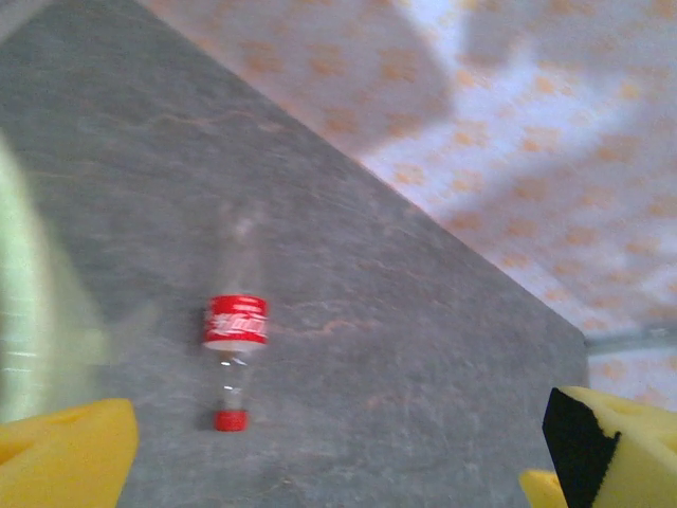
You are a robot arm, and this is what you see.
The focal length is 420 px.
How far into the scene is the bottle at (235,339), counting from the camera? 396 millimetres
Of the point at (342,451) and the point at (432,309), which has the smaller depth? the point at (342,451)
Find the distance between the point at (296,446) and the camera. 461 millimetres
Determine the distance from the bottle at (235,339) to the point at (144,396). 100 millimetres
what is distance of the point at (260,254) to the camera 513 millimetres
What is the Euclidean distance between the point at (296,446) and the point at (611,140)? 550 millimetres
What's the distance between the point at (432,309) and the point at (260,254)? 301 millimetres
